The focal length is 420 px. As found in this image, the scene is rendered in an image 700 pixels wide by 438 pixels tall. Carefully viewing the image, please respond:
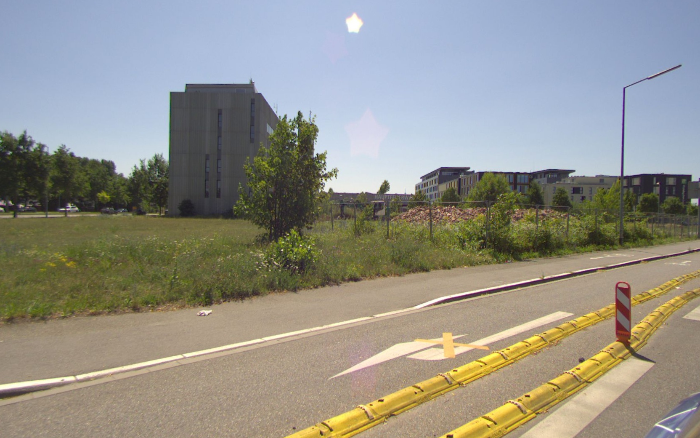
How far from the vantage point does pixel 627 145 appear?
2271 centimetres

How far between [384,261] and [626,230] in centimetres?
1808

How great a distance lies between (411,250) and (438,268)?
1.37 m

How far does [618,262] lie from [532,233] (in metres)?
2.98

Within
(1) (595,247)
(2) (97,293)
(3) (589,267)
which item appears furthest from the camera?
(1) (595,247)

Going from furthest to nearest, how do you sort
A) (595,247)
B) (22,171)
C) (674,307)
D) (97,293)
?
(22,171), (595,247), (674,307), (97,293)

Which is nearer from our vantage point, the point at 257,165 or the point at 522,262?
the point at 522,262

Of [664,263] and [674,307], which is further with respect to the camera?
[664,263]

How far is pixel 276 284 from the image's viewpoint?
7992mm

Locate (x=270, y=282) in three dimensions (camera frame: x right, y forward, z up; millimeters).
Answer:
(-1536, 7987, -1173)

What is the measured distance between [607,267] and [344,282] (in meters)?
9.64

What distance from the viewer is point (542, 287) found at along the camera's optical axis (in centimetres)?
945

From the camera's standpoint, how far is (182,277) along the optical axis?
311 inches

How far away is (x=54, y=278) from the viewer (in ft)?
22.5

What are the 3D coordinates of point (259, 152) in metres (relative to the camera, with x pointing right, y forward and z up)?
(-3.64, 16.63, 2.56)

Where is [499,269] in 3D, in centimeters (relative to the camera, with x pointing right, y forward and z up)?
(415, 1179, -134)

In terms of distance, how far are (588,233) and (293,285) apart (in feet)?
58.9

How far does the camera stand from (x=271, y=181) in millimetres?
15597

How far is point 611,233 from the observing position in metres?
22.7

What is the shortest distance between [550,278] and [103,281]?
9.99 m

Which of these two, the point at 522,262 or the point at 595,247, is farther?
the point at 595,247

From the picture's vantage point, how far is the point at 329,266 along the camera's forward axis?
8.95 meters

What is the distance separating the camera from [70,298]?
20.3 ft
